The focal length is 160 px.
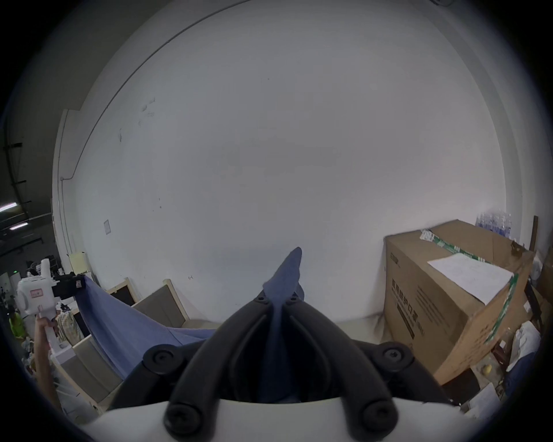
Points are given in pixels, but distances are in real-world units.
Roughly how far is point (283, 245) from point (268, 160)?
1.445ft

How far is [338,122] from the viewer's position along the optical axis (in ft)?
2.18

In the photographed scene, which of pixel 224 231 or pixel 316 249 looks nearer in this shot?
pixel 316 249

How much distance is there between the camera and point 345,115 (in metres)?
0.65

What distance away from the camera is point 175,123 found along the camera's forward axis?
85.7 centimetres

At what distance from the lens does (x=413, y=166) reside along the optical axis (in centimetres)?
60.9

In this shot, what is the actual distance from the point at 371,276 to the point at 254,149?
0.93 meters

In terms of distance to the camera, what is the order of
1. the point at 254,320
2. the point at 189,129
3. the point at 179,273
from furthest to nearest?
the point at 179,273, the point at 189,129, the point at 254,320

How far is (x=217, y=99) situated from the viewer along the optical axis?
76.7 cm

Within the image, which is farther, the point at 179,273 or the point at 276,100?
the point at 179,273

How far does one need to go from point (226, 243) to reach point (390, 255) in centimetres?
88.5

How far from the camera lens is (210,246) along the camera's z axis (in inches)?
37.45

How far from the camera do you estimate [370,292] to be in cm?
78.4

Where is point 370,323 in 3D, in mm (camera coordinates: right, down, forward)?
(551, 597, 734)

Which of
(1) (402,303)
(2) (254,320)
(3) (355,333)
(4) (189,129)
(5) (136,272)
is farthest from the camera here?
(5) (136,272)

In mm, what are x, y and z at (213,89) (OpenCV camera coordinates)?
(-389, -822, 758)

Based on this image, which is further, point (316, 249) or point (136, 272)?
point (136, 272)

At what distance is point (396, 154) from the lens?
62.3 cm

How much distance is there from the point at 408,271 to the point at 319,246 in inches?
17.44

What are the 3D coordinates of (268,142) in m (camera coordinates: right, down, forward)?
(-0.037, -0.398, 0.763)

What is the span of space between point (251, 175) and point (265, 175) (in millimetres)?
79

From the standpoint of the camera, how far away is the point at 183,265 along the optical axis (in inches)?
40.94

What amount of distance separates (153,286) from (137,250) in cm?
38.0
